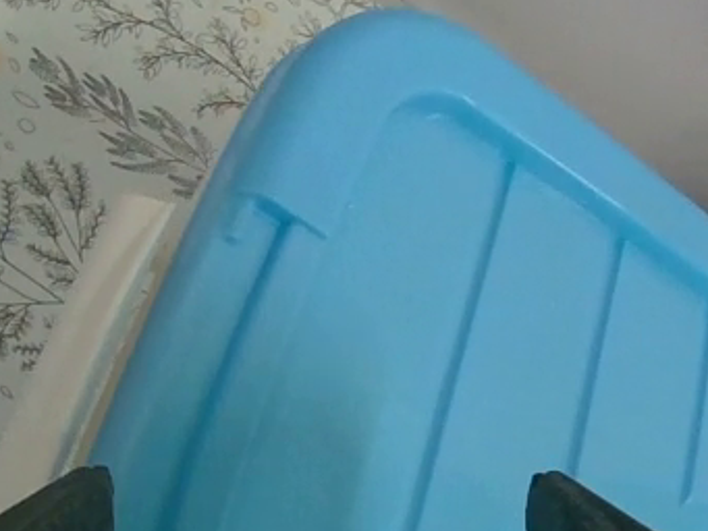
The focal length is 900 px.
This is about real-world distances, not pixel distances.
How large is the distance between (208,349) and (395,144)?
0.07 m

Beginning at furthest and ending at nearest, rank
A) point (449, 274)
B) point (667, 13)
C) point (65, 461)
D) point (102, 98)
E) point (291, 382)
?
point (667, 13)
point (102, 98)
point (449, 274)
point (291, 382)
point (65, 461)

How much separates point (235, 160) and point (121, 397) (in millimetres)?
55

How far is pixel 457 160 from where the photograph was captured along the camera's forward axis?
218mm

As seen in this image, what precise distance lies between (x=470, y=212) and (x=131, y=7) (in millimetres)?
251

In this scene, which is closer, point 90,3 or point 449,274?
point 449,274

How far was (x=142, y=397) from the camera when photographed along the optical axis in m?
0.16

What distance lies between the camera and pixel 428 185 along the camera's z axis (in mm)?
211

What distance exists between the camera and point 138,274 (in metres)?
0.17

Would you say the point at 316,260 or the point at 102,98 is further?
the point at 102,98

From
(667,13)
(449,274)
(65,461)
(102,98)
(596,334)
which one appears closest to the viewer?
(65,461)

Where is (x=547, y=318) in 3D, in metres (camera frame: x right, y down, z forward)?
(0.048, 0.014, 0.222)

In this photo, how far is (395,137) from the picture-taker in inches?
8.22

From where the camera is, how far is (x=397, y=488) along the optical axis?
0.18 m

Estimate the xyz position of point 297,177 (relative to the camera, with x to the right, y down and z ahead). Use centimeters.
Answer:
(-1.1, -1.7, 18.4)

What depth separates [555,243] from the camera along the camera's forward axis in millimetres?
231

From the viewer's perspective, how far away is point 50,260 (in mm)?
353

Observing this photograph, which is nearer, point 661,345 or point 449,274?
point 449,274

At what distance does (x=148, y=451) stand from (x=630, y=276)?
146 mm

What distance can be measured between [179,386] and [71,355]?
0.071ft

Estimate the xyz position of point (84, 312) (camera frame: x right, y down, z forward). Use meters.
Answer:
(-0.052, 0.009, 0.169)

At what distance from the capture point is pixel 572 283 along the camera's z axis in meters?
0.23

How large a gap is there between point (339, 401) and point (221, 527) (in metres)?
0.04
